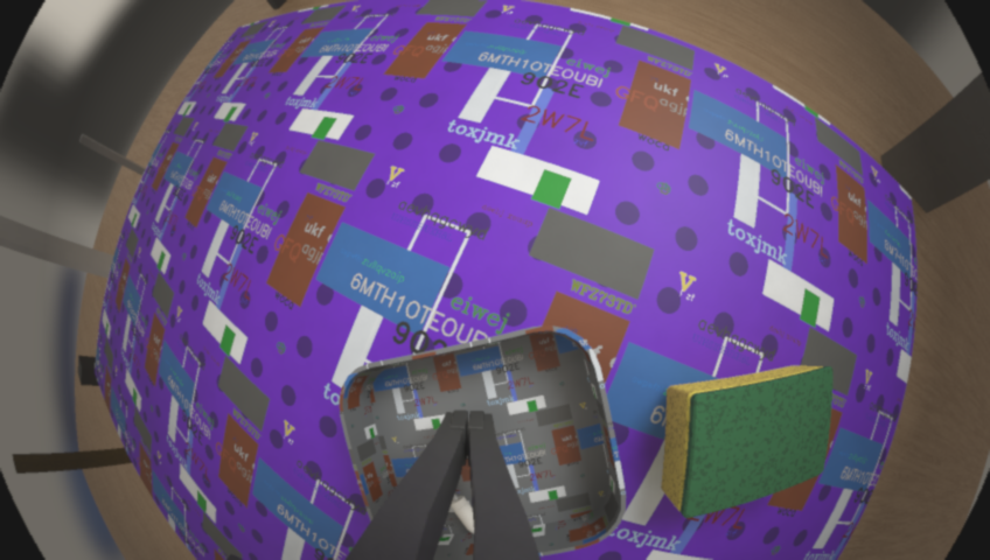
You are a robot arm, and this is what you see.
The distance separating the tray at x=528, y=424 from the fingertips is 3.0 centimetres.
The axial distance from the jaws to the point at x=662, y=366 is 0.6 centimetres.
The lateral offset of the sponge at x=745, y=436 from the gripper fingertips is 12.2 centimetres right.
With the gripper as reference, the point at x=518, y=203 sits to the right.
The plug at x=464, y=511 sits 4.8 centimetres from the gripper's fingertips.
